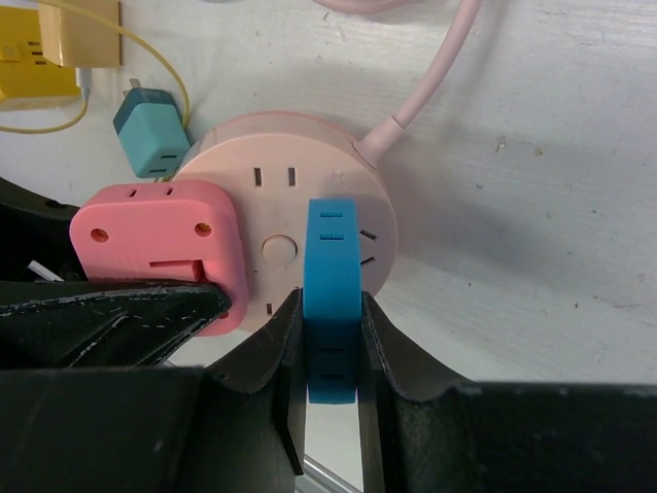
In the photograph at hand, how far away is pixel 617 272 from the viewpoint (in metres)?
0.158

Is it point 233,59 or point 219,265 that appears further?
point 233,59

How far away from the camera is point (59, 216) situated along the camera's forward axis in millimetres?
181

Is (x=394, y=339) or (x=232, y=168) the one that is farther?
(x=232, y=168)

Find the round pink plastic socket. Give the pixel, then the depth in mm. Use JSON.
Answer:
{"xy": [298, 169], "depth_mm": 152}

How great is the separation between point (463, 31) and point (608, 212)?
89 mm

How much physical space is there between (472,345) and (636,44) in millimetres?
143

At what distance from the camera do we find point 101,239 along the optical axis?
14.4 centimetres

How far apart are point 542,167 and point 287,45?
13.7 centimetres

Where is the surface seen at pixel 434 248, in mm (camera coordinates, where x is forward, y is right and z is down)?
(201, 53, 1)

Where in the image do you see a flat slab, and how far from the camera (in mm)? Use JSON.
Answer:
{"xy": [334, 256], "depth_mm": 122}

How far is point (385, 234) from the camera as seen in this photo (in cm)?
17.4

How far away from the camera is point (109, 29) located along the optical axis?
26.9 cm

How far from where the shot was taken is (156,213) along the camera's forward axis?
139 mm

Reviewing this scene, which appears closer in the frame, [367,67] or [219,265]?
[219,265]

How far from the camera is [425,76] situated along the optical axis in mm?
160

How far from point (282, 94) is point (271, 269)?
103mm

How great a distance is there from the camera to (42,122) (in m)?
0.384

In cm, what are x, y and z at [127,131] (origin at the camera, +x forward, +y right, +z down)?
(26.3, -13.0, -7.4)
